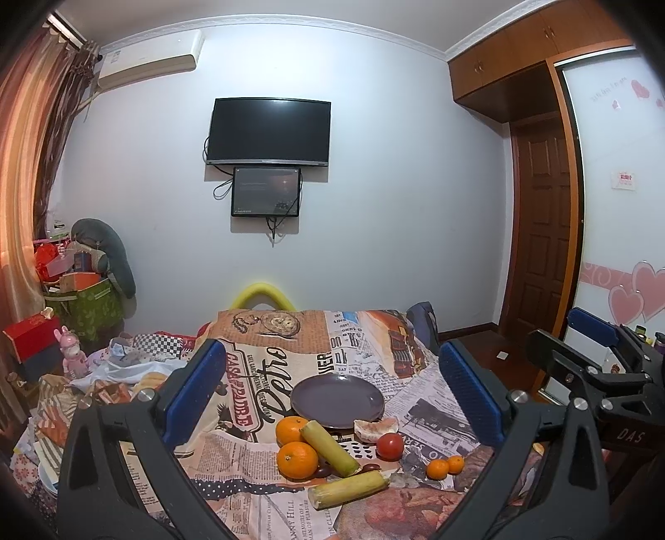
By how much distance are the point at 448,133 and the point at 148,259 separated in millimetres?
2315

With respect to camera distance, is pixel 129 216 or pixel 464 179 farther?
pixel 464 179

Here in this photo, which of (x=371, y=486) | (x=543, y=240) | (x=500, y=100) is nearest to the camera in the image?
(x=371, y=486)

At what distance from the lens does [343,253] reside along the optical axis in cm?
161.9

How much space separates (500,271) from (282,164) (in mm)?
2074

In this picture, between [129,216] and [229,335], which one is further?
[129,216]

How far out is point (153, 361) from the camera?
0.654m

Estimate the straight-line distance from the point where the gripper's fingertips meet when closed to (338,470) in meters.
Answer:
0.310

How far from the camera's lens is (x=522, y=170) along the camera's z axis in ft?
5.485

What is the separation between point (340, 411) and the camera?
0.457m

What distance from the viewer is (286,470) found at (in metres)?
0.280

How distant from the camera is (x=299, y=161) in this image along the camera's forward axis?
1.384 m

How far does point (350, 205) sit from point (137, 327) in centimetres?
167.7

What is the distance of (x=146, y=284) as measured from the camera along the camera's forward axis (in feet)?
4.343

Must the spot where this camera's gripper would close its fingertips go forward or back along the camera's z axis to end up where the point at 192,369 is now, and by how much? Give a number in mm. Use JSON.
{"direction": "back", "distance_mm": 46}

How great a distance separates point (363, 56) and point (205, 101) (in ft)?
3.778

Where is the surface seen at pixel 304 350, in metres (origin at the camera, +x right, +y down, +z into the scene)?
(-0.082, 0.237, 0.703)

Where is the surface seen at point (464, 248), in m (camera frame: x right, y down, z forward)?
(1.047, -0.156, 1.860)

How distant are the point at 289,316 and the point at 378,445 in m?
0.571

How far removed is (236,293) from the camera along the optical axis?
1496 millimetres

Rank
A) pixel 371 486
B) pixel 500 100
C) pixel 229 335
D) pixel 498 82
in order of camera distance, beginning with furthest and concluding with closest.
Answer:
pixel 500 100, pixel 498 82, pixel 229 335, pixel 371 486

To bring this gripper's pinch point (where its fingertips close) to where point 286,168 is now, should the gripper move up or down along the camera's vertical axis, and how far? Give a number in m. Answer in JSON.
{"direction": "up", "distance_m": 0.606}

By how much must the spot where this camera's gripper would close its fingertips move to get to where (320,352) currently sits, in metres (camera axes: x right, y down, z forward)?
(-0.036, 0.206, 0.572)

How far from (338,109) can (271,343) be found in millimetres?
1466

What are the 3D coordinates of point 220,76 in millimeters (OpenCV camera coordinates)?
(-735, -1250, 1199)

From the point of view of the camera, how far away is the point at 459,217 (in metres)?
1.799

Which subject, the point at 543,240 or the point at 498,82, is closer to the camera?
the point at 498,82
